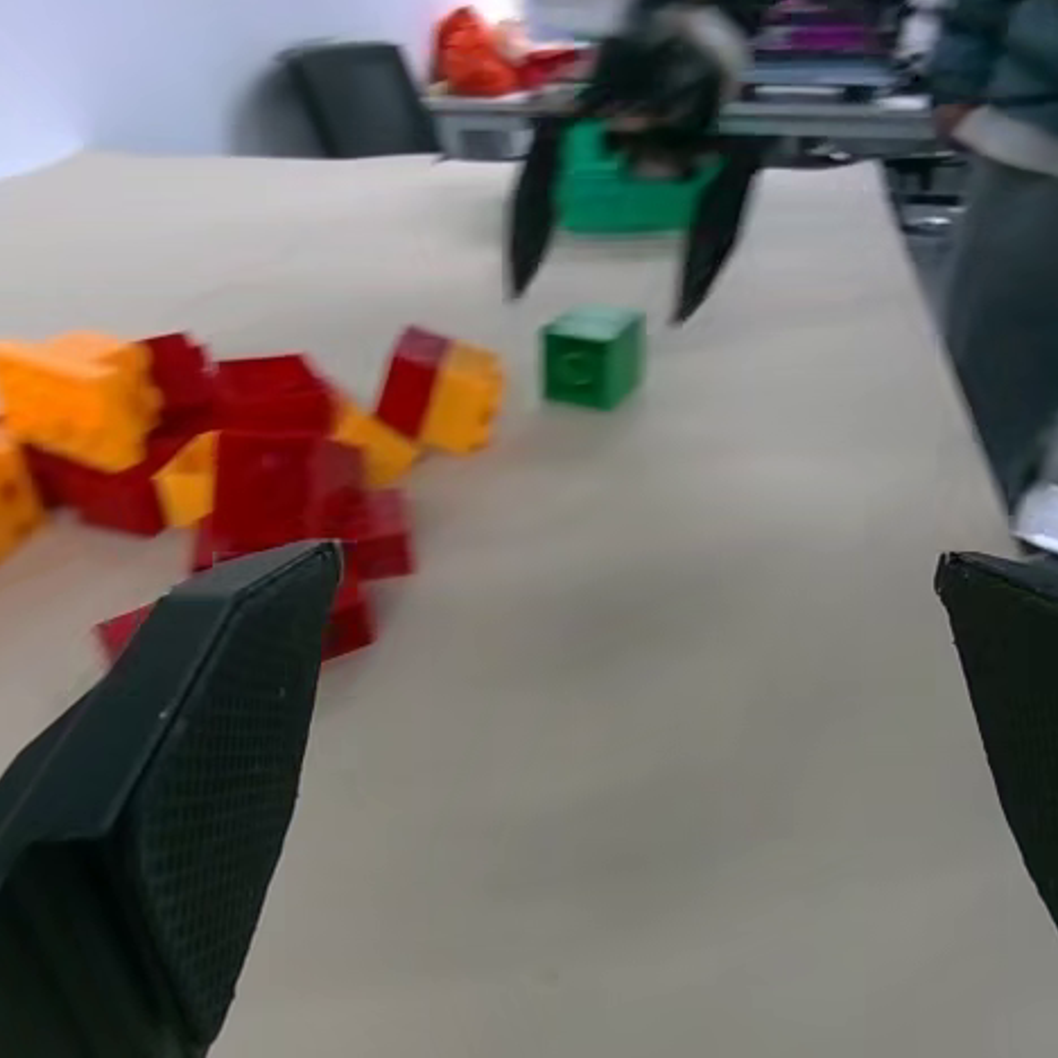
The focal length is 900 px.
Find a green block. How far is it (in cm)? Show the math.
Pixel: (591, 344)
Endpoints: (593, 308), (593, 408)
Apparent size = 408 − 308 = 100 px
True size ≈ 3.9 cm
Distance = focal length × true size ÷ apparent size = 900 × 3.9 ÷ 100 = 35.1 cm
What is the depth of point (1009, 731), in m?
0.087
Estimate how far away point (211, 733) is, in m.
0.067
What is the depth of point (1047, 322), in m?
0.915
